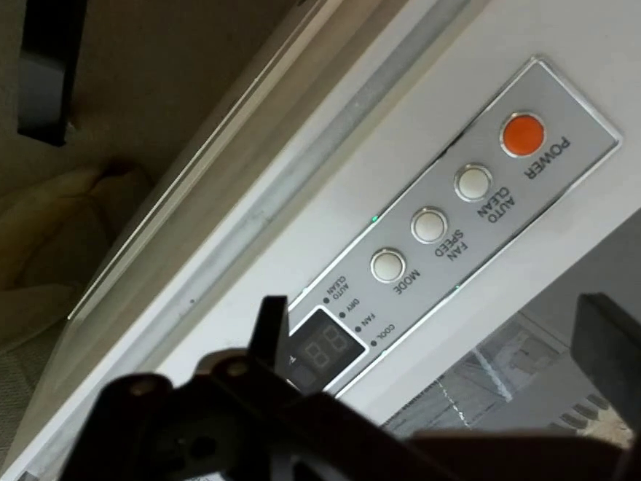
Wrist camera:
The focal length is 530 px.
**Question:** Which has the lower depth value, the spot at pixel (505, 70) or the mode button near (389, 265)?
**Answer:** the spot at pixel (505, 70)

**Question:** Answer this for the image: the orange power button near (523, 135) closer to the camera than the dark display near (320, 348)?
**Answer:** yes

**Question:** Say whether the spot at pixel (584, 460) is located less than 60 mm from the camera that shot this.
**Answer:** no

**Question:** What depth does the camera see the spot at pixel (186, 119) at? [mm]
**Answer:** 1041 mm

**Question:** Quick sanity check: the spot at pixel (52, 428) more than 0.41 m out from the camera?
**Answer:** no

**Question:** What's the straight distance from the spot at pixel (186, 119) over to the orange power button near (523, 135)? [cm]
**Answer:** 91.9 cm

